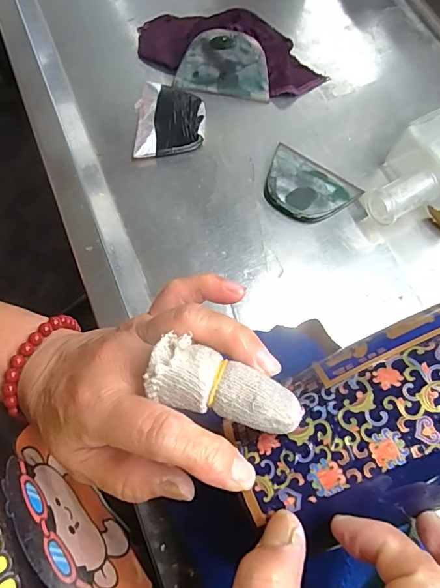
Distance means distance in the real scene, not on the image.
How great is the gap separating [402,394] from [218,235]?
21.0 centimetres

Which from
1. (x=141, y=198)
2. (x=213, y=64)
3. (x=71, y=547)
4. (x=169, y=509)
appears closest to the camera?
(x=71, y=547)

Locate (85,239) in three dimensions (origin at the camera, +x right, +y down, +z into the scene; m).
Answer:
(-0.105, -0.042, 0.343)

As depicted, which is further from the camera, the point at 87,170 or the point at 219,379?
the point at 87,170

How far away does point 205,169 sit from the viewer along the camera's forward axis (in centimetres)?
38.4

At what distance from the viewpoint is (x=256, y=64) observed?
407mm

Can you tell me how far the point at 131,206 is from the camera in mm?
364

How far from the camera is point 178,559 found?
0.26 metres

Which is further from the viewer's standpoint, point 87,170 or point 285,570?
point 87,170

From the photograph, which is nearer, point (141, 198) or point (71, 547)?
point (71, 547)

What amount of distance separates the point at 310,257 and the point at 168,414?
0.21 metres

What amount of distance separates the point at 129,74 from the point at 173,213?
160 millimetres

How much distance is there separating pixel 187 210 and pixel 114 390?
20.8 cm

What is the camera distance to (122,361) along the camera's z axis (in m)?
0.20

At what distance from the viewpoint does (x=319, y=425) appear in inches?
7.55

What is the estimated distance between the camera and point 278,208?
36.5cm

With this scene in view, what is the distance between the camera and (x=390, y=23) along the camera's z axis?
1.557 ft

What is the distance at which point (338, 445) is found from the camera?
7.30 inches

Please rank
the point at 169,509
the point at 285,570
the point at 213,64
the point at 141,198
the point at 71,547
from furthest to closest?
the point at 213,64
the point at 141,198
the point at 169,509
the point at 71,547
the point at 285,570

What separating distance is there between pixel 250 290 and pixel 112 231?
0.12 m

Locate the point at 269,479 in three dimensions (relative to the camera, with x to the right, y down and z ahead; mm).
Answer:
(21, 80, 190)

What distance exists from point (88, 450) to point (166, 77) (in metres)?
0.36

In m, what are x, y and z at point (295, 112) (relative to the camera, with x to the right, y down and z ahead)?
(0.073, -0.174, 0.422)
